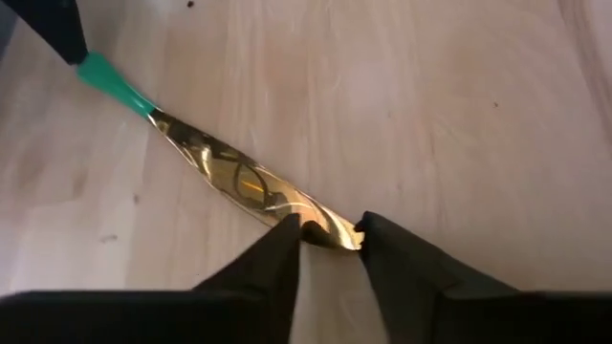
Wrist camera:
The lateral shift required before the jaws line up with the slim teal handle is 11.2 centimeters to the left.
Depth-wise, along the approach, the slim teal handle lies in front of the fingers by 6.3 centimeters.
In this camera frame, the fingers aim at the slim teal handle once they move up.
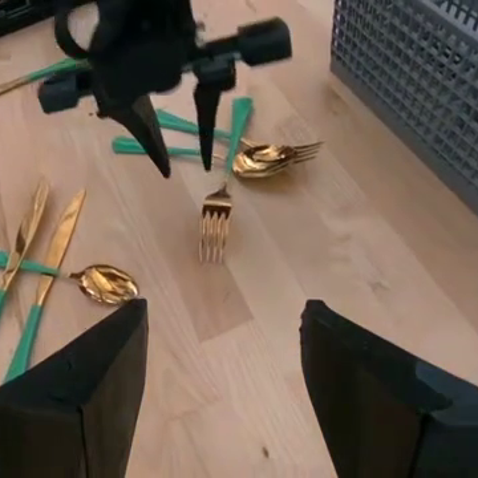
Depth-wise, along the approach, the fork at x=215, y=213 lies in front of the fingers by 28.1 centimeters.
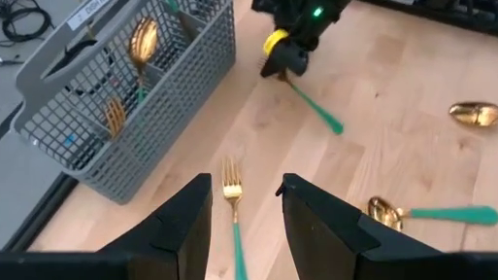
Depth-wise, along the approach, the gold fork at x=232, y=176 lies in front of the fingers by 30.5 centimeters.
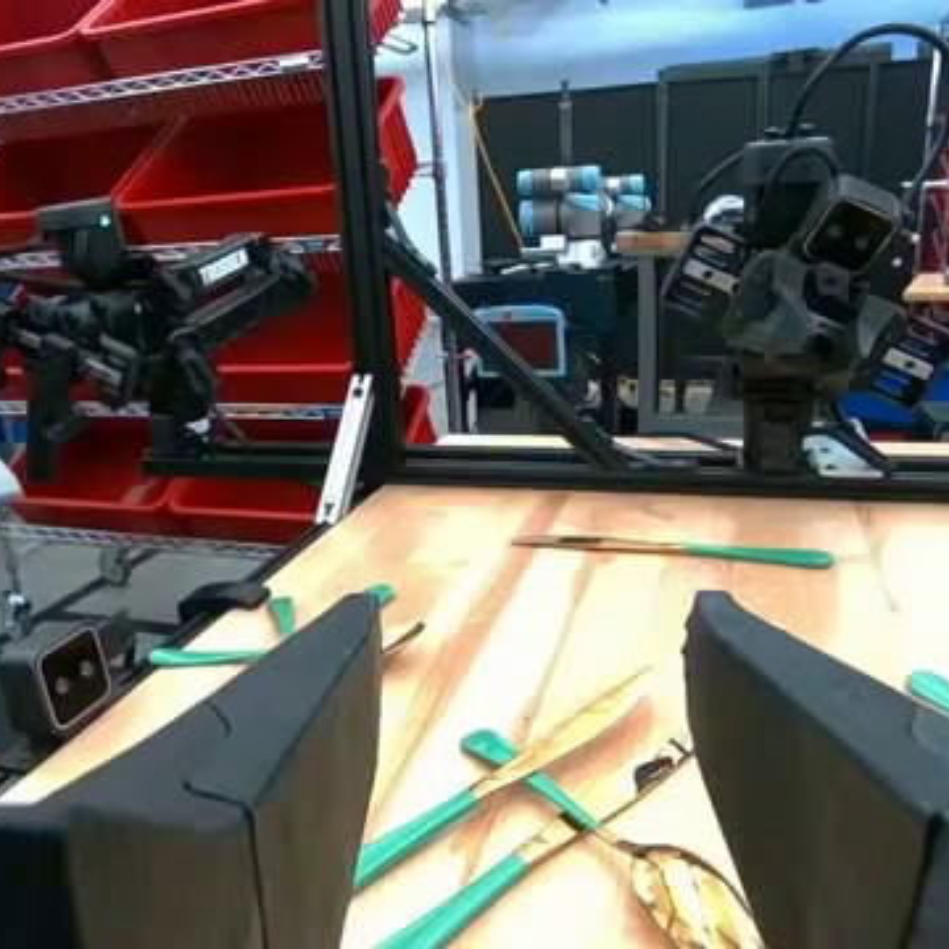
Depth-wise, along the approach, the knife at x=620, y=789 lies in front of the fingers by 20.8 centimeters.
